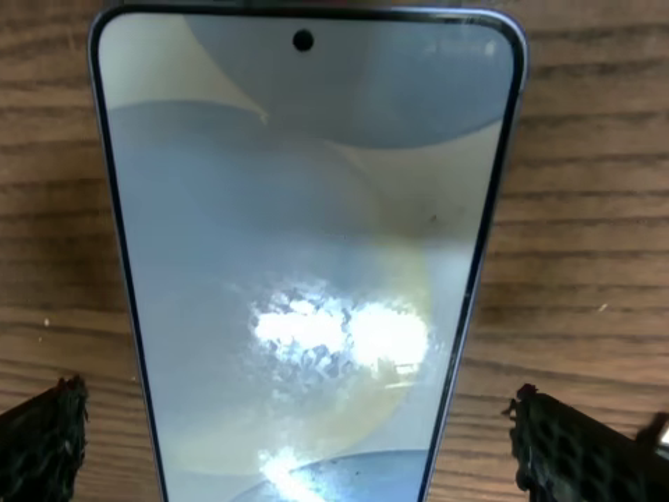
Q1. the depth at the phone at <305, 251> (centimetres)?
A1. 9.3 centimeters.

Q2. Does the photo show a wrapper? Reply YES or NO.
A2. NO.

